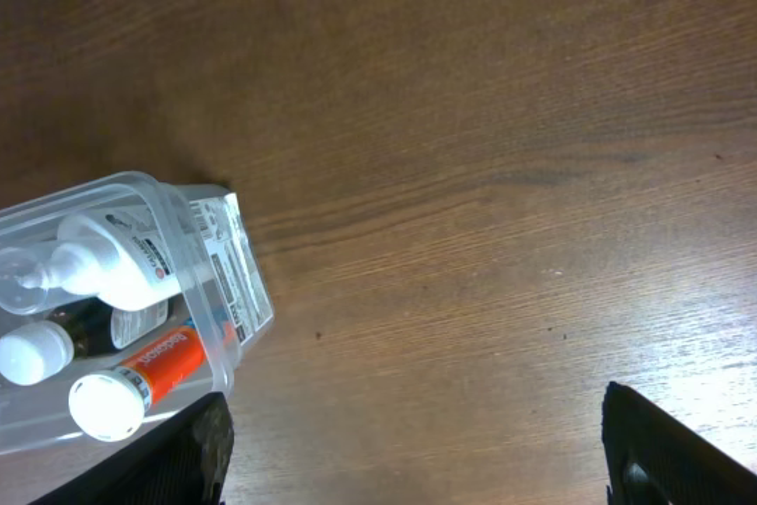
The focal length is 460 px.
If you read the photo like a line of Hebrew text, does the white cap seen at <32, 352> come after or before the middle?
After
Which side of the white cap seen at <32, 352> would you tap to send it toward the middle of the picture, right or left?
Left
If the image were rotated by four quarter turns, would the bottle seen at <86, 330> sit on the right or left?
Left
